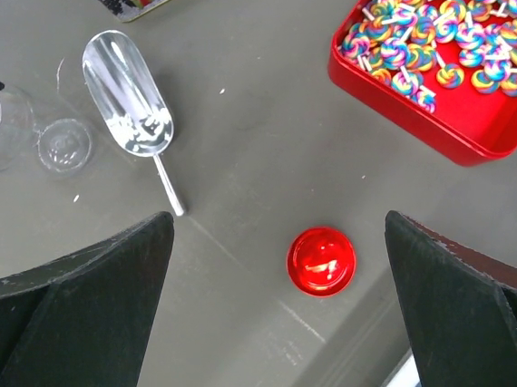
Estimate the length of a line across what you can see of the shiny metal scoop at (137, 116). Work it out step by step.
Physical span ≈ 17.9 cm
Edges: (97, 36), (184, 211)
Apparent span = √((184 − 97)² + (211 − 36)²) = 195 px
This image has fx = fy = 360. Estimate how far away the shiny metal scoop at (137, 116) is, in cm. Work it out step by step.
Depth = focal length × physical span ÷ apparent span = 360 × 17.9 ÷ 195 = 33.0 cm
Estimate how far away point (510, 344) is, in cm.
6.8
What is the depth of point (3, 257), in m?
0.359
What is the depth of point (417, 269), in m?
0.114
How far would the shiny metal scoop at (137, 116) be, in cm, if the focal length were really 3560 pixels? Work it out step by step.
Depth = focal length × physical span ÷ apparent span = 3560 × 17.9 ÷ 195 = 326.8 cm
